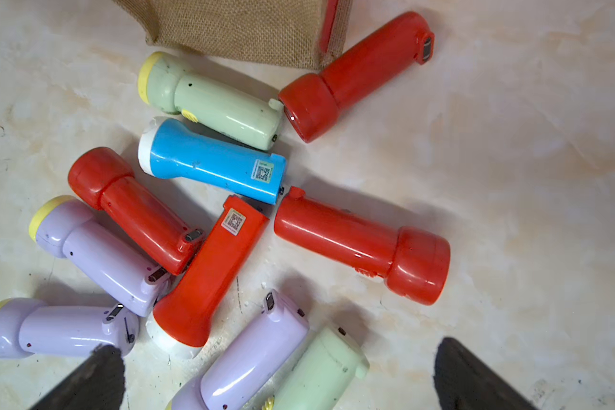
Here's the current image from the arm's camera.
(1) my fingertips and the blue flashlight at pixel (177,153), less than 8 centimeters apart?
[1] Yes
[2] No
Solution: 2
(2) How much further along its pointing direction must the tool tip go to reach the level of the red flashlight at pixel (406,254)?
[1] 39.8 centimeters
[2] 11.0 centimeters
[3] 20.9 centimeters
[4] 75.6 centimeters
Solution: 2
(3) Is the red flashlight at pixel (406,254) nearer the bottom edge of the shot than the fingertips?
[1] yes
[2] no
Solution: 2
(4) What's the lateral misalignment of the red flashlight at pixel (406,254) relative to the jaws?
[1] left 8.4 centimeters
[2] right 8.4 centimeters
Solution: 2
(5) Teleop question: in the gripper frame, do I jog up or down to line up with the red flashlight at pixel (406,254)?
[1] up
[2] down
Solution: 2
